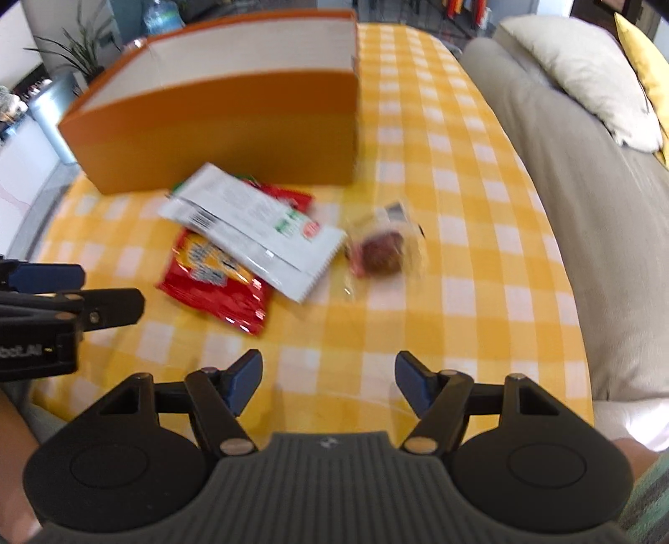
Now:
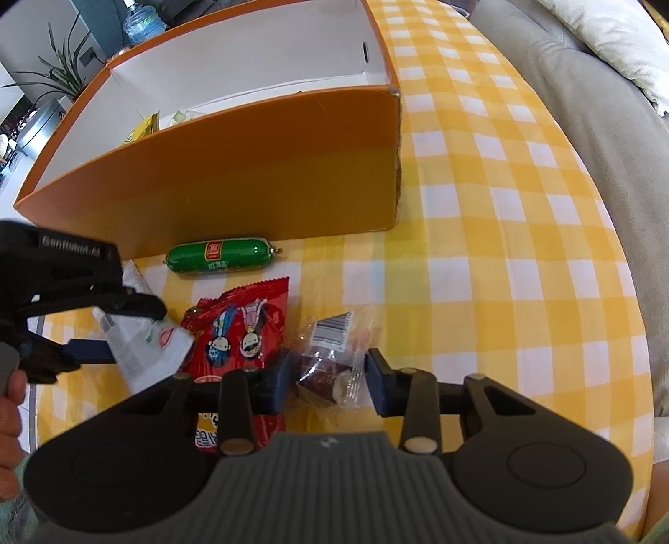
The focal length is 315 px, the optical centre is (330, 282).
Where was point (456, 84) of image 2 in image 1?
[424, 98]
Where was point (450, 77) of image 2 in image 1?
[420, 93]
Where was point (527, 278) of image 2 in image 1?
[454, 229]
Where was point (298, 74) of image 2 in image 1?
hidden
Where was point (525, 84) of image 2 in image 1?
[485, 105]
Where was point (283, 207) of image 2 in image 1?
[271, 152]
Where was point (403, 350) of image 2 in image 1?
[346, 263]
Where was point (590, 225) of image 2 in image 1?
[519, 204]
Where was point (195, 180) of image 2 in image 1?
[214, 120]
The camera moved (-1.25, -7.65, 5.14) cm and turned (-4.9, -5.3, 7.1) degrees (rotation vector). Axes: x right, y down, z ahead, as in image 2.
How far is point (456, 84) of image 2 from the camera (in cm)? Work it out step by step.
Match in image 1: (424, 98)
Lens distortion: too large to triangulate
Depth by eye ≈ 26.6 cm
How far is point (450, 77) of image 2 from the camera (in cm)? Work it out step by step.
Match in image 1: (420, 93)
Lens distortion: too large to triangulate
Depth by eye ≈ 27.1 cm
